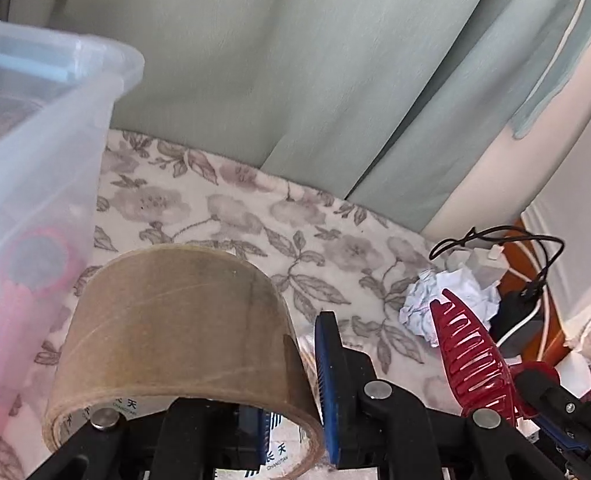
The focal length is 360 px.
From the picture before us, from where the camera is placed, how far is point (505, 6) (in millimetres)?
240

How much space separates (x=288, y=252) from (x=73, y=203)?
20.8cm

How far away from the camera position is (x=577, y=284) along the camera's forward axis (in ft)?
0.929

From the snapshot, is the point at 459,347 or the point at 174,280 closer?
the point at 174,280

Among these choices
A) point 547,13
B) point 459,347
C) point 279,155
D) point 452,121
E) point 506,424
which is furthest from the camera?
point 279,155

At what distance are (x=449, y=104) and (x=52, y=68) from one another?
1.127ft

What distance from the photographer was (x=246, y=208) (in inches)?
14.47

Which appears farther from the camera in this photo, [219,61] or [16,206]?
[219,61]

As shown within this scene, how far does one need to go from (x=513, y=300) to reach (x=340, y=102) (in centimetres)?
25.1

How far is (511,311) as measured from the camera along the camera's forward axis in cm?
28.6

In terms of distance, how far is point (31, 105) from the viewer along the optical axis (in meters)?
0.188

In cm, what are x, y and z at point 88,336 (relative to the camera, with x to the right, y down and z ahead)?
(-5.3, 2.5, 7.8)

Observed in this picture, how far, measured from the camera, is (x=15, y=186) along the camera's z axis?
0.296 feet

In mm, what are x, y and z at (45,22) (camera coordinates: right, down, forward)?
(-268, -232, 261)

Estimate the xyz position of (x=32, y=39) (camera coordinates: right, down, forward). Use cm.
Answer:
(-17.1, -12.9, 15.9)

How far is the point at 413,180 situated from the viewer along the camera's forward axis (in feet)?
1.324

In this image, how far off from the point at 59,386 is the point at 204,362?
0.136ft

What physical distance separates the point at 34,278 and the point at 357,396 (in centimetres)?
17.7

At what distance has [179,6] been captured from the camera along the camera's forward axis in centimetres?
26.5

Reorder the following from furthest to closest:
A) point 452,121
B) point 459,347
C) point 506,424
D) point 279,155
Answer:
point 279,155, point 452,121, point 459,347, point 506,424

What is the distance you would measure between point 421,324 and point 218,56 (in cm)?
32.1

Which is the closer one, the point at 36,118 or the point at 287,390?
the point at 287,390

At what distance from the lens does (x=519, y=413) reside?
5.73 inches
